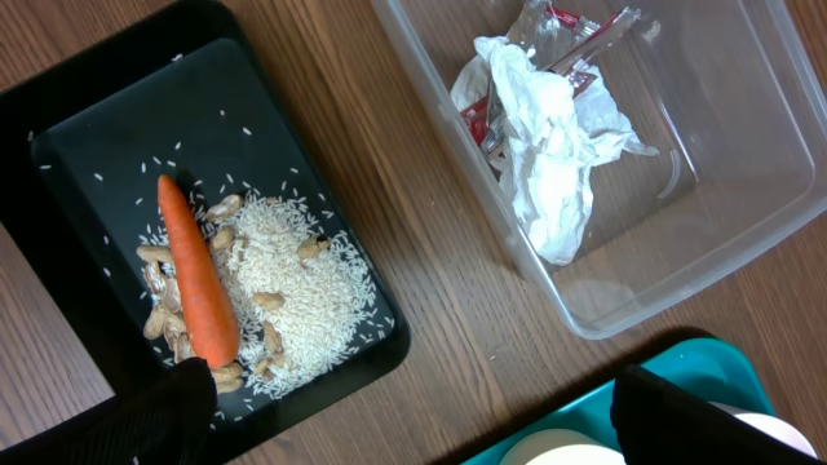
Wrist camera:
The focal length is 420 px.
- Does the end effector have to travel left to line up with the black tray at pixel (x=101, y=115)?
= yes
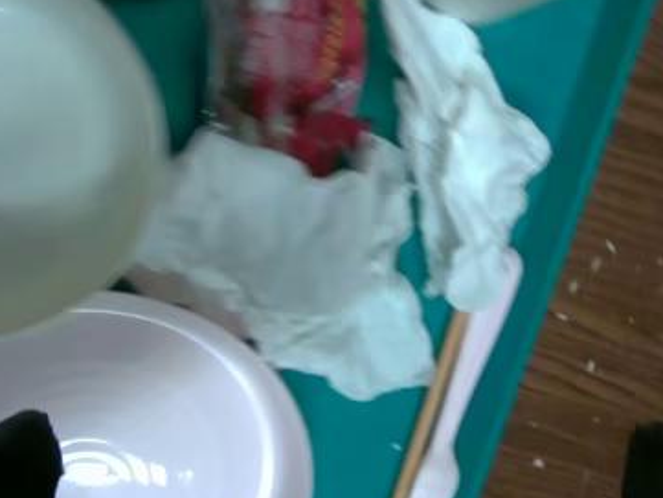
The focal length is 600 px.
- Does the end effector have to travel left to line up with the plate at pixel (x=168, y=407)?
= yes
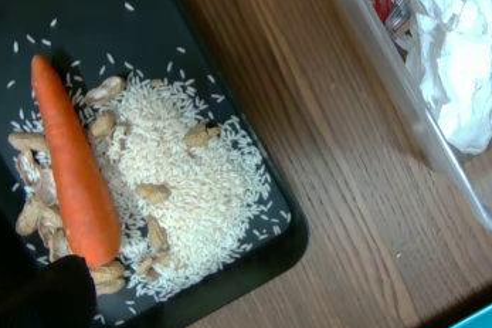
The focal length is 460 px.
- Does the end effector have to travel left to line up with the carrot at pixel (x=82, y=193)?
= yes
